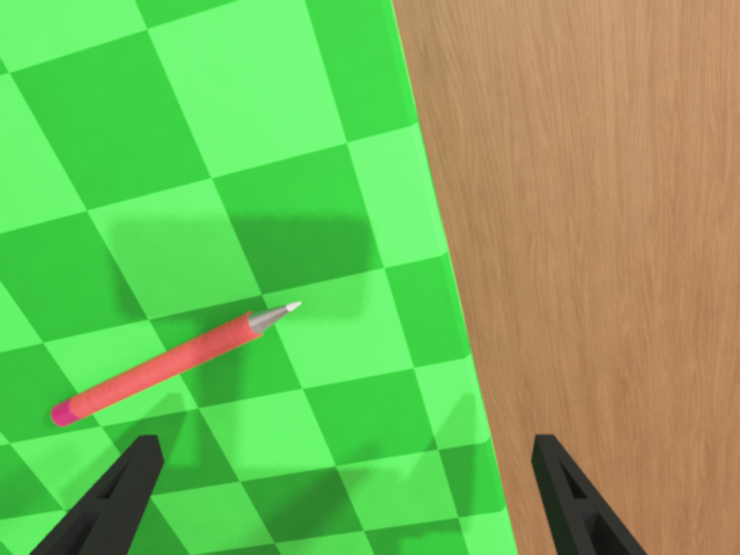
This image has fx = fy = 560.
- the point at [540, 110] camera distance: 38.2 inches.
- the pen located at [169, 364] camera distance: 7.1 inches.
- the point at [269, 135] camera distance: 5.9 inches.
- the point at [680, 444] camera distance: 53.4 inches.
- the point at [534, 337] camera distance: 47.8 inches.
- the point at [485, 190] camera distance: 41.3 inches.
